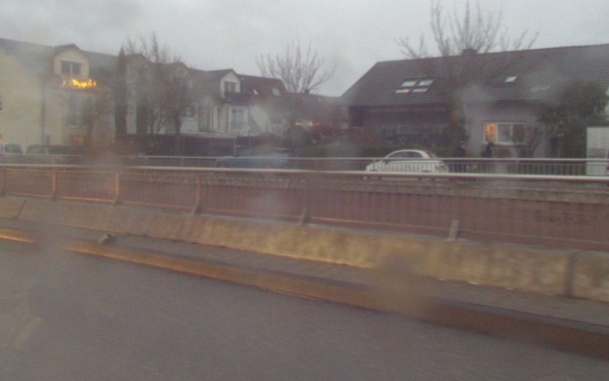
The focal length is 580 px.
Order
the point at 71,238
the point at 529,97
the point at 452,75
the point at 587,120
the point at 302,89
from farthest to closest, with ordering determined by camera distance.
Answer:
the point at 529,97
the point at 587,120
the point at 302,89
the point at 452,75
the point at 71,238

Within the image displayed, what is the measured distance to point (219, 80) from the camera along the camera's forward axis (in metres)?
56.2

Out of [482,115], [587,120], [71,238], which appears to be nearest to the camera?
[71,238]

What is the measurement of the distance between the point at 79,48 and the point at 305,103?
30272 millimetres

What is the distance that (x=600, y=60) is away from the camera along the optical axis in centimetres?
3425

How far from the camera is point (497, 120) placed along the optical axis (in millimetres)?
34797

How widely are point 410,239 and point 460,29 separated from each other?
6783mm

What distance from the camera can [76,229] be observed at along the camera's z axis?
9.81 meters

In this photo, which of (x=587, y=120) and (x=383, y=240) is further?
(x=587, y=120)

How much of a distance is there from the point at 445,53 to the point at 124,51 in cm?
2933

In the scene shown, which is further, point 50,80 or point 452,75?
point 50,80

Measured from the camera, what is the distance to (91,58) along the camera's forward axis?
163 feet

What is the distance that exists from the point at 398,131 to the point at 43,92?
25.8 m

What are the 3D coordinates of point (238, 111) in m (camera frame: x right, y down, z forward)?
(-6.64, -7.71, 57.68)

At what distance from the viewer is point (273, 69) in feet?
68.7

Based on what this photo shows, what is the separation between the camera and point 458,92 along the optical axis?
647 inches

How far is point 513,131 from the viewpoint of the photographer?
32.5 m

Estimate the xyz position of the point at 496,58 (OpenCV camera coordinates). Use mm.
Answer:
(5434, -3618, 16113)

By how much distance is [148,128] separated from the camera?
4005 cm

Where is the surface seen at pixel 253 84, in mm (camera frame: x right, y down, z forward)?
(-6293, -12842, 71560)

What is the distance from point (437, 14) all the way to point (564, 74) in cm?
2002

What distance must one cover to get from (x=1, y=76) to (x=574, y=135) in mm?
39841

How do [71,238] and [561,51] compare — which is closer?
[71,238]
